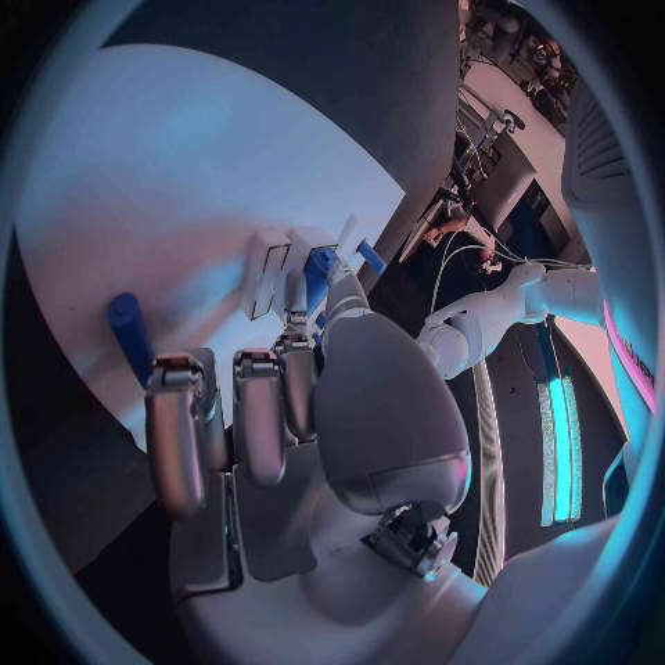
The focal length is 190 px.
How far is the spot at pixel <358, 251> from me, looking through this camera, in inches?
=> ~9.6 inches
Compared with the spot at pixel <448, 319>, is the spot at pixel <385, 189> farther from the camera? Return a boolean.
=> False
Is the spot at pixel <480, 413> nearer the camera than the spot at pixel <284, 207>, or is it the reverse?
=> The spot at pixel <284, 207>
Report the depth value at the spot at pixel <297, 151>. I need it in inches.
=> ~3.2 inches
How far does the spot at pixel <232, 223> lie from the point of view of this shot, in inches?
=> ~3.3 inches
